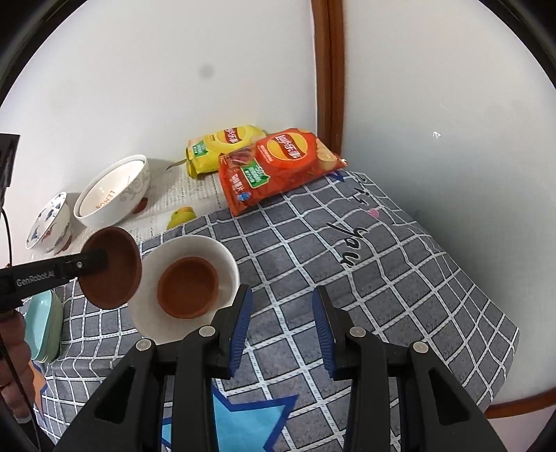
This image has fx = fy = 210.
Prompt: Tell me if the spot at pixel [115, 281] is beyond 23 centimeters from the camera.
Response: no

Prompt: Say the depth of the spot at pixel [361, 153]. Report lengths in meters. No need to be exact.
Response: 0.48 meters

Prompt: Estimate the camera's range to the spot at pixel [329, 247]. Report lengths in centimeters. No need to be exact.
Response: 25 centimeters

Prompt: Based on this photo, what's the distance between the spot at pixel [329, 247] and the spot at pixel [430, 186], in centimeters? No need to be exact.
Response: 26 centimeters

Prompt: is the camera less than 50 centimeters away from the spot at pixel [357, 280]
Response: yes

